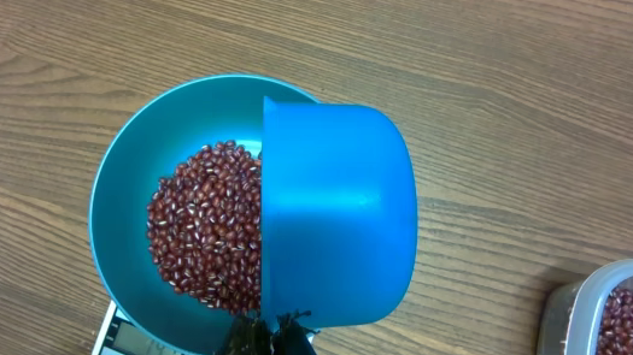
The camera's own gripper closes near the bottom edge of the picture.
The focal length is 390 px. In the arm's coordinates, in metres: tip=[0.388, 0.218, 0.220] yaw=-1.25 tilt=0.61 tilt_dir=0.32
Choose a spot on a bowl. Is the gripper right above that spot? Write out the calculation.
Bowl: at (205, 112)
Spot straight below the gripper: (277, 288)
Offset right in the image ≈ -0.050 m
Offset up in the image ≈ 0.121 m
Image right, in the arm's axes = (cos(yaw), sin(yaw)) = (cos(-1.25), sin(-1.25)) = (0.315, -0.949)
Image up, in the arm's axes = (-sin(yaw), cos(yaw)) = (0.949, 0.315)
Move = offset right × image right + offset up × image up = -0.050 × (0.315, -0.949) + 0.121 × (0.949, 0.315) = (0.099, 0.086) m
New position = tip + move = (0.388, 0.218) + (0.099, 0.086) = (0.487, 0.304) m
Length of the move = √(0.099² + 0.086²) = 0.131 m
Lined up (within 0.02 m)? 0.131 ≥ 0.02, so no
